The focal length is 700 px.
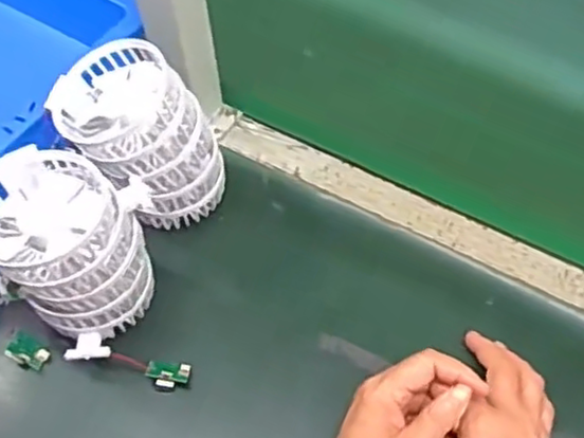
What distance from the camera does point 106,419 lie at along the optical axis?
514 mm

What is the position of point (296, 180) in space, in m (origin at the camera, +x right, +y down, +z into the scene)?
(0.006, -0.032, 0.621)

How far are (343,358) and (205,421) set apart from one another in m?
0.115

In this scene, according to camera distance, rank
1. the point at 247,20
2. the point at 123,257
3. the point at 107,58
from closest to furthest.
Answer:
the point at 123,257 < the point at 107,58 < the point at 247,20

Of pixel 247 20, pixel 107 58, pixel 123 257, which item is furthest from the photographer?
pixel 247 20

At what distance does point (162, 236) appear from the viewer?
1.948ft

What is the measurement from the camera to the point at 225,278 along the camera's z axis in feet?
1.909

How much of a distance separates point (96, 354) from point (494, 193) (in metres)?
0.457

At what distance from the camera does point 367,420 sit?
1.429ft

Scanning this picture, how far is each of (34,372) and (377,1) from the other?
49.4 cm

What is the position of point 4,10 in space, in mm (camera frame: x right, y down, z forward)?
(-311, -224, 812)

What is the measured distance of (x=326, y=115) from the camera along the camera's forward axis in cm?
74.0

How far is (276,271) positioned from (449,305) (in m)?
0.144

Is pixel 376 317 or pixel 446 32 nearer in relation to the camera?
pixel 376 317

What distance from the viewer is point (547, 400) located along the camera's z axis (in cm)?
48.3

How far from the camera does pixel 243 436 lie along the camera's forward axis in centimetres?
50.9

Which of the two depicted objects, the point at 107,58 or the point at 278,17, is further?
the point at 278,17

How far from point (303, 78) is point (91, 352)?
35.4 centimetres

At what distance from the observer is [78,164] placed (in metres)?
0.496

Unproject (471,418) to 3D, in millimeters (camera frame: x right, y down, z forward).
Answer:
(119, 132, 446)

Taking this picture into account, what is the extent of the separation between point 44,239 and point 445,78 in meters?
0.456

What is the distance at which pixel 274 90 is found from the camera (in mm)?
718

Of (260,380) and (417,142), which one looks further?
(417,142)
